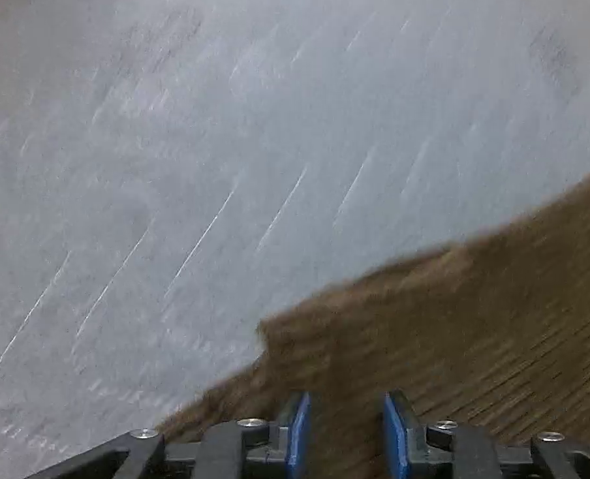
How far back from point (258,150) is point (325,13) along the optical axis (cm)? Roughly is fine. Number only.

12

What's the depth of the mat at (299,64) in this frame (cm)? Roughly is fine. Number only.

38

Where along the depth axis is point (396,49), counting from the camera (cm)? Roughly is fine. Number only.

41

Could you check which is nearer to the camera, point (263,475) or point (440,143)?

point (263,475)

Estimate the distance from the camera to point (346,3). Measure in cm. Roughly is fine. Number only.

45

Would you say point (265,174) sits under 50 centimeters away from the camera? Yes or no?

yes

Compute the norm of the vector from the mat at (299,64) to point (263,475). Measure in cm. Roughly is fine. Number only.

34

How far apart are point (396,49) and point (346,3) in real space, point to point (cm)? Roughly is fine. Number only.

9

